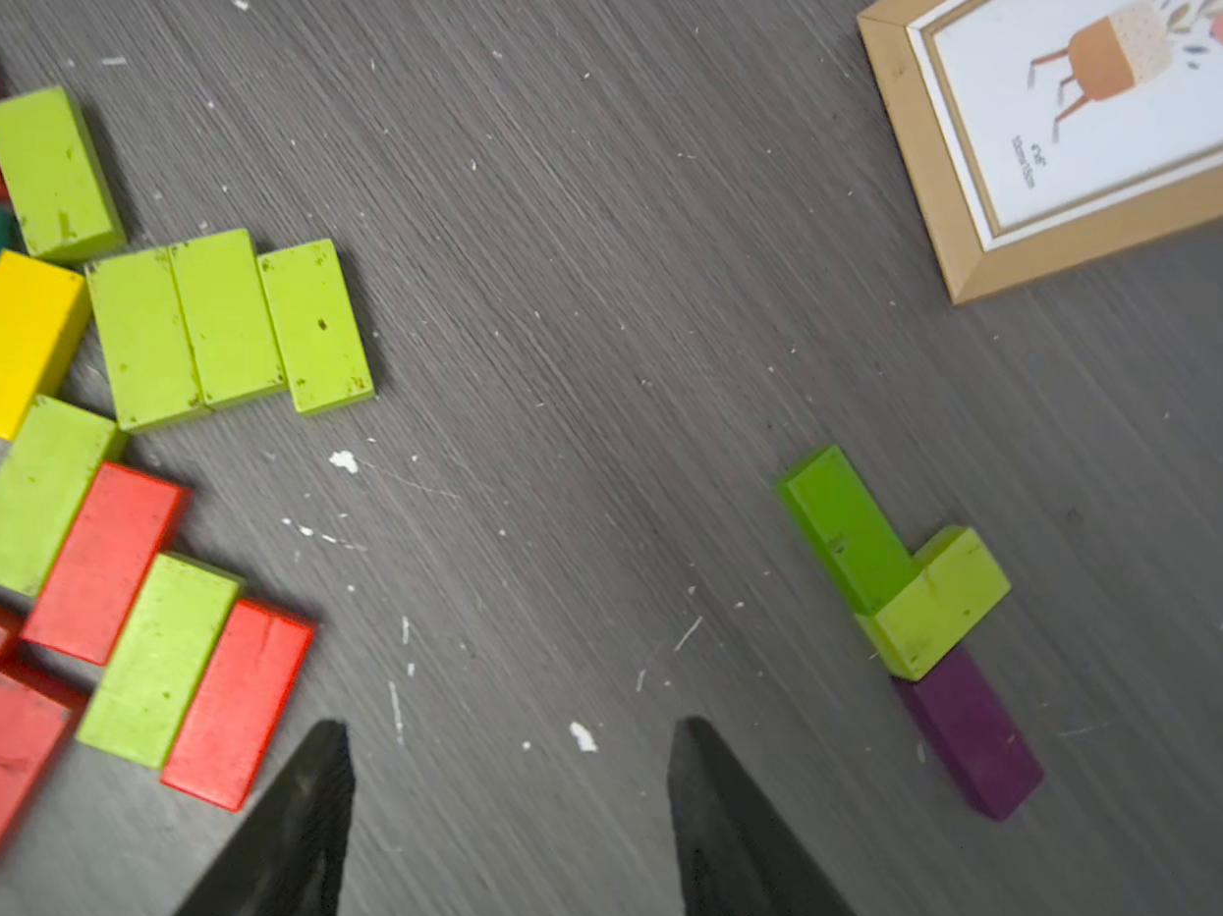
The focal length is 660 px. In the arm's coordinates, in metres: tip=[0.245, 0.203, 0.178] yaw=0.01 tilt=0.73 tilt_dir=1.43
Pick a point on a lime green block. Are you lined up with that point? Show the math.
Lime green block: at (160, 653)
Going straight down, the gripper lands at: (472, 631)
Offset right in the picture ≈ -0.105 m
Offset up in the picture ≈ -0.005 m
Picture right, in the arm's axes = (cos(yaw), sin(yaw)) = (cos(0.01), sin(0.01)) = (1.000, 0.010)
Picture up, in the arm's axes = (-sin(yaw), cos(yaw)) = (-0.010, 1.000)
Move = offset right × picture right + offset up × picture up = -0.105 × (1.000, 0.010) + (-0.005) × (-0.010, 1.000) = (-0.105, -0.006) m
New position = tip + move = (0.245, 0.203) + (-0.105, -0.006) = (0.140, 0.197) m
Distance to move = √((-0.105)² + (-0.006)²) = 0.105 m
Lined up (within 0.02 m)? 0.105 ≥ 0.02, so no
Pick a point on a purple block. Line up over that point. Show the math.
Purple block: at (960, 715)
Going straight down, the gripper lands at: (472, 631)
Offset right in the picture ≈ 0.190 m
Offset up in the picture ≈ -0.029 m
Picture right, in the arm's axes = (cos(yaw), sin(yaw)) = (cos(0.01), sin(0.01)) = (1.000, 0.010)
Picture up, in the arm's axes = (-sin(yaw), cos(yaw)) = (-0.010, 1.000)
Move = offset right × picture right + offset up × picture up = 0.190 × (1.000, 0.010) + (-0.029) × (-0.010, 1.000) = (0.190, -0.027) m
New position = tip + move = (0.245, 0.203) + (0.190, -0.027) = (0.435, 0.176) m
Distance to move = √(0.190² + (-0.027)²) = 0.192 m
Lined up before the move (within 0.02 m)? 0.192 ≥ 0.02, so no
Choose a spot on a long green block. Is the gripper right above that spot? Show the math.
Long green block: at (69, 440)
Going straight down, the gripper lands at: (472, 631)
Offset right in the picture ≈ -0.143 m
Offset up in the picture ≈ 0.061 m
Picture right, in the arm's axes = (cos(yaw), sin(yaw)) = (cos(0.01), sin(0.01)) = (1.000, 0.010)
Picture up, in the arm's axes = (-sin(yaw), cos(yaw)) = (-0.010, 1.000)
Move = offset right × picture right + offset up × picture up = -0.143 × (1.000, 0.010) + 0.061 × (-0.010, 1.000) = (-0.144, 0.060) m
New position = tip + move = (0.245, 0.203) + (-0.144, 0.060) = (0.101, 0.263) m
Distance to move = √((-0.144)² + 0.060²) = 0.156 m
Lined up (within 0.02 m)? 0.156 ≥ 0.02, so no
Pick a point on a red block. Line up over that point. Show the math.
Red block: at (121, 530)
Going straight down, the gripper lands at: (472, 631)
Offset right in the picture ≈ -0.123 m
Offset up in the picture ≈ 0.033 m
Picture right, in the arm's axes = (cos(yaw), sin(yaw)) = (cos(0.01), sin(0.01)) = (1.000, 0.010)
Picture up, in the arm's axes = (-sin(yaw), cos(yaw)) = (-0.010, 1.000)
Move = offset right × picture right + offset up × picture up = -0.123 × (1.000, 0.010) + 0.033 × (-0.010, 1.000) = (-0.123, 0.032) m
New position = tip + move = (0.245, 0.203) + (-0.123, 0.032) = (0.122, 0.235) m
Distance to move = √((-0.123)² + 0.032²) = 0.127 m
Lined up before the move (within 0.02 m)? 0.127 ≥ 0.02, so no
